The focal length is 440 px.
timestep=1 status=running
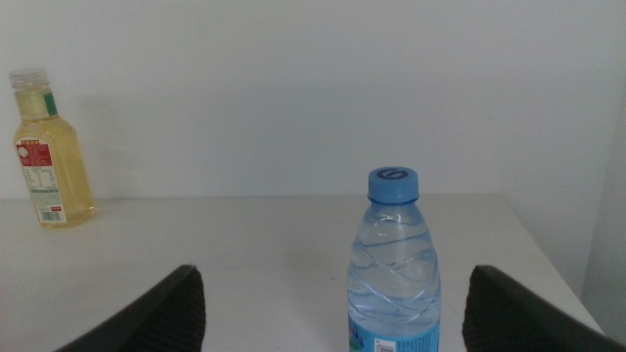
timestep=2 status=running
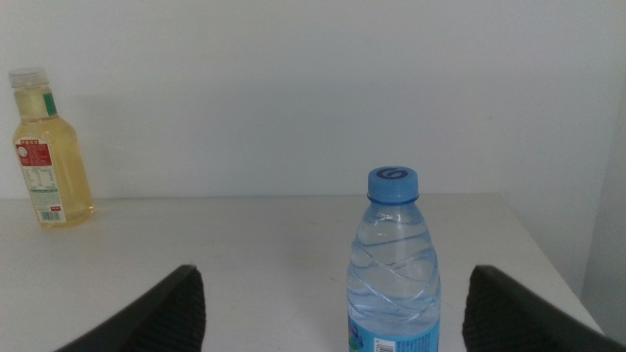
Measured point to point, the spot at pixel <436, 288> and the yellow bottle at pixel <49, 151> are 50.0 centimeters apart.
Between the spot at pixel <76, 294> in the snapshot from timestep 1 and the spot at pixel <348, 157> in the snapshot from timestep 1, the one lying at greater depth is the spot at pixel <348, 157> in the snapshot from timestep 1.
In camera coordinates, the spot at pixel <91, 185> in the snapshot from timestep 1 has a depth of 69.4 centimeters.
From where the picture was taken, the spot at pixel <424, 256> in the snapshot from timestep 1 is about 27.8 centimeters away.
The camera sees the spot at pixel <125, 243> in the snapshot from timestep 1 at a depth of 56.1 centimeters.
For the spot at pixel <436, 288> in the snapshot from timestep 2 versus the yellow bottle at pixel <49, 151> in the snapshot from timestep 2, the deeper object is the yellow bottle at pixel <49, 151> in the snapshot from timestep 2.
